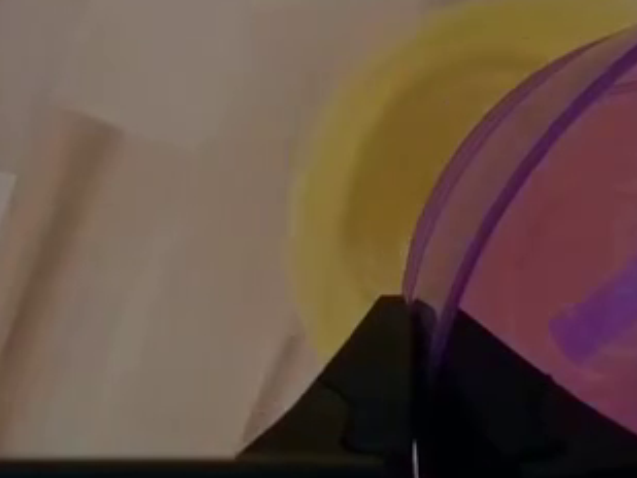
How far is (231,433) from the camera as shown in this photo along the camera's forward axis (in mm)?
218

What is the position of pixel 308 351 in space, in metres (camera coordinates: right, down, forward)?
(-0.003, 0.035, 0.212)

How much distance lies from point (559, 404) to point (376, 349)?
2.4 cm

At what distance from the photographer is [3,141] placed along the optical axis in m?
0.197

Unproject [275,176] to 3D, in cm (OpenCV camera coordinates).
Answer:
(-1.3, -1.9, 19.9)

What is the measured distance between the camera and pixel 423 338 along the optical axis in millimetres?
89

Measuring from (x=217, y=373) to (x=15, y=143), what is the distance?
0.092 m

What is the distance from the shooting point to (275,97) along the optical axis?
7.65 inches

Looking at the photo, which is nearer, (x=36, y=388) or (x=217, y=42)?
(x=217, y=42)

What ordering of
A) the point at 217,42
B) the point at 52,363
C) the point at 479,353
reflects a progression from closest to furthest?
the point at 479,353 < the point at 217,42 < the point at 52,363

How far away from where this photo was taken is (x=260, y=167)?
0.652ft

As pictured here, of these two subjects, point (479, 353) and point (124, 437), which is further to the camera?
point (124, 437)

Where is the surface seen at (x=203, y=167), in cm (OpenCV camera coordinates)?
(-3.4, -2.1, 19.9)

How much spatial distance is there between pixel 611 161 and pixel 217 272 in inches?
4.85

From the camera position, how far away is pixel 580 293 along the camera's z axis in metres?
0.127

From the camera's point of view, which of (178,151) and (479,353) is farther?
(178,151)

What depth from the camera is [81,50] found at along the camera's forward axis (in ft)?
0.628

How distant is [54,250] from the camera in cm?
20.4

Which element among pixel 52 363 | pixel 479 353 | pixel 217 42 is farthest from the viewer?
pixel 52 363

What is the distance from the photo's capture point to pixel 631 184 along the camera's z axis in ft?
0.399

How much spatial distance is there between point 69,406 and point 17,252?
0.051 m

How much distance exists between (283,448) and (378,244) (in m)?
0.142
